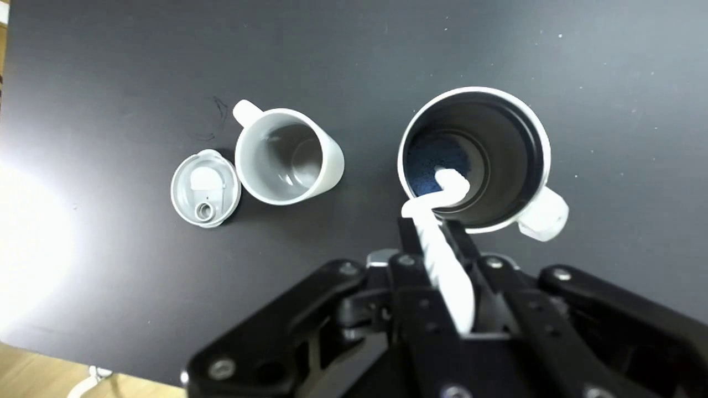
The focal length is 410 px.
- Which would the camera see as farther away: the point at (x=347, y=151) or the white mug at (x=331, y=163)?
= point at (x=347, y=151)
